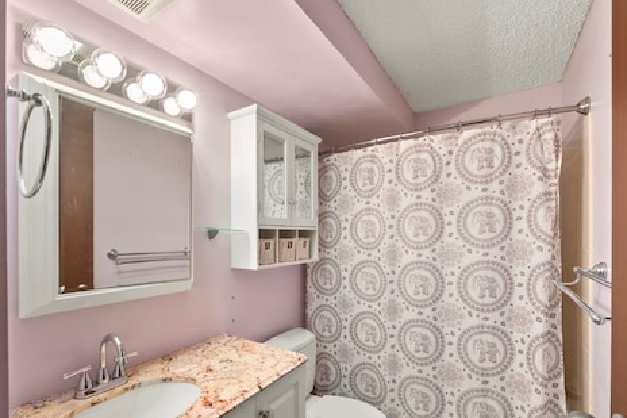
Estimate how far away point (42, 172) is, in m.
0.857
